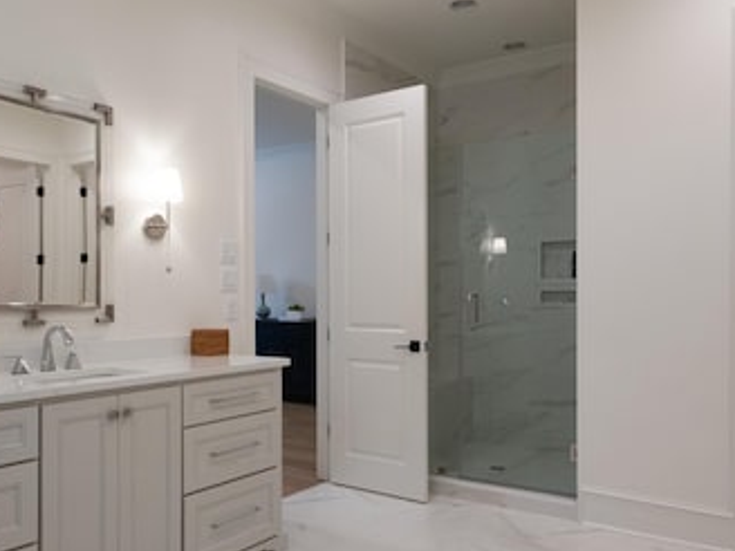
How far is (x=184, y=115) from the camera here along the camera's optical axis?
320 centimetres

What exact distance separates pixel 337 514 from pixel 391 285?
1.24 m

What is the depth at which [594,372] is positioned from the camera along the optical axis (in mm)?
3315

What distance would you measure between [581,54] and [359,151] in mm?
1273

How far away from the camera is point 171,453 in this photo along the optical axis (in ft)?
8.01

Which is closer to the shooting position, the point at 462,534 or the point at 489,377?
the point at 462,534

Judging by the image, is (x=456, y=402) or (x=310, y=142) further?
(x=310, y=142)

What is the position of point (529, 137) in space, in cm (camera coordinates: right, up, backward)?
(112, 95, -482)

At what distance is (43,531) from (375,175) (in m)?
2.50

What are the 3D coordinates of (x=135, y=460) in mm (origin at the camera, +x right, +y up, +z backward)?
(-783, -625, -2310)

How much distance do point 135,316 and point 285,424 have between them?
3.23 metres

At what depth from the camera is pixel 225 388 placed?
2.68 meters

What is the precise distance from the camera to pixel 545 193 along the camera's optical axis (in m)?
4.73

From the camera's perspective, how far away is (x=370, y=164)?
3923 millimetres

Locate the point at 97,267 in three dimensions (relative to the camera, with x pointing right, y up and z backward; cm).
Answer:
(-110, 3, -280)

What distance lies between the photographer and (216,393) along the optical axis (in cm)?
264

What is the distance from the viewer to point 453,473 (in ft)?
13.1

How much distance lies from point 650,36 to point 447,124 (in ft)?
7.18

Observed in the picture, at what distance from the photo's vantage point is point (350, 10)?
4.16 meters

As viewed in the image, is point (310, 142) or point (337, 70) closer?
point (337, 70)

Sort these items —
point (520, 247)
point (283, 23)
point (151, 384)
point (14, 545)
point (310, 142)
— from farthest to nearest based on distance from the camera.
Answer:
point (310, 142), point (520, 247), point (283, 23), point (151, 384), point (14, 545)

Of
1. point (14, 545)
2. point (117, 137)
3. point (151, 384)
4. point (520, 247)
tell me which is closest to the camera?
point (14, 545)

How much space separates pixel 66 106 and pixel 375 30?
231cm
